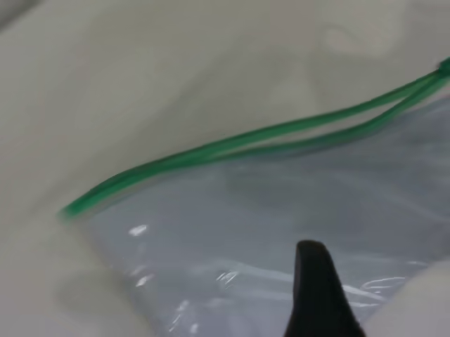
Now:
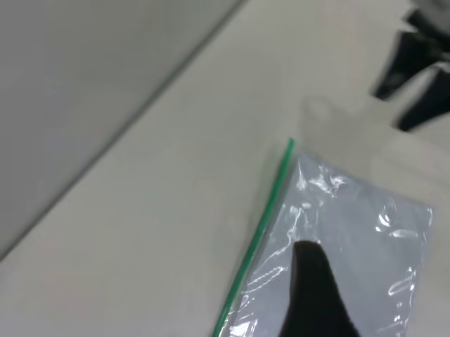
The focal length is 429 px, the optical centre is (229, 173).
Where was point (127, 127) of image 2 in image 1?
out of view
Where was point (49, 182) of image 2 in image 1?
out of view
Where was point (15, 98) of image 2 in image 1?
out of view
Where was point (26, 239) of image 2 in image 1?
out of view
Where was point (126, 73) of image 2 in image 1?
out of view
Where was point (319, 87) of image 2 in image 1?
out of view
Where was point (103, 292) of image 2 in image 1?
out of view
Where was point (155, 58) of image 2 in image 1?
out of view
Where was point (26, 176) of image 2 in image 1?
out of view
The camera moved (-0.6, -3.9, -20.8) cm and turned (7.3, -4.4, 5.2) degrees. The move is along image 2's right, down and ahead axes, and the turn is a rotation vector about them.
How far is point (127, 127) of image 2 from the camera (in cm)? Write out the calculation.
In image 1: out of view, so can't triangulate
Estimated depth: about 61.6 cm
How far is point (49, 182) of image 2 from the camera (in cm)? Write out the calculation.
In image 1: out of view, so can't triangulate
Estimated depth: about 53.5 cm
